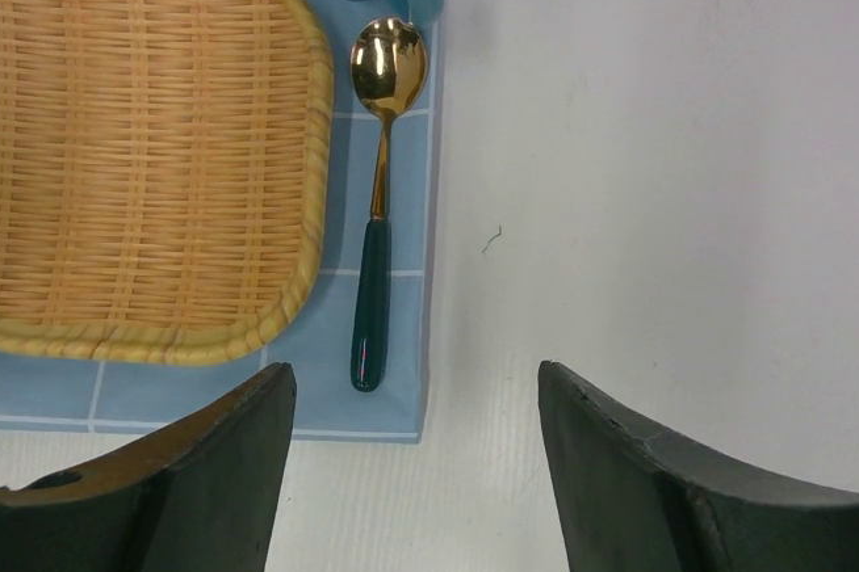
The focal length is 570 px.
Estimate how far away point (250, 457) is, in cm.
10.9
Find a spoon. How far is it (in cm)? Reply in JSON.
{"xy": [389, 50], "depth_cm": 27.2}
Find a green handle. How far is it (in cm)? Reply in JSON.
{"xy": [371, 316], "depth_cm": 28.0}
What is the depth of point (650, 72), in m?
0.296
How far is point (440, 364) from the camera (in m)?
0.292
